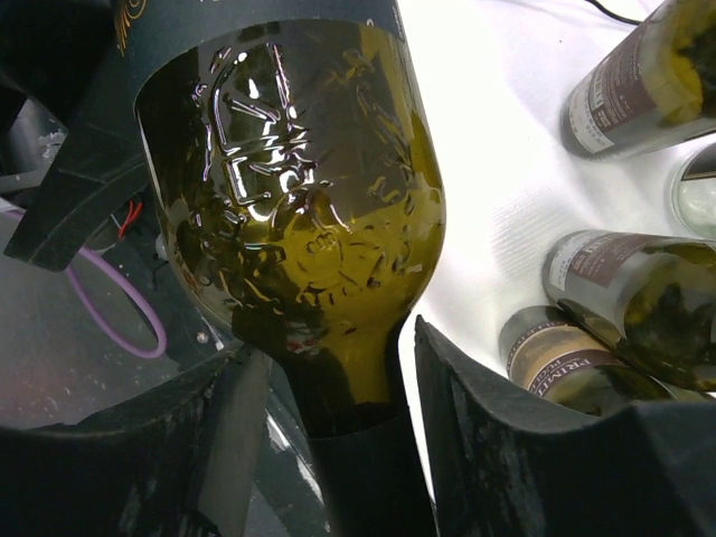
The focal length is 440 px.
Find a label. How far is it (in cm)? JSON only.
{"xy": [158, 30], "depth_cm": 9.9}
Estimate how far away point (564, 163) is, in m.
0.381
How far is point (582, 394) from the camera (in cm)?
22.6
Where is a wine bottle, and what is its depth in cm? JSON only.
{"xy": [280, 109], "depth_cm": 9.3}
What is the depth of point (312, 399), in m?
0.113
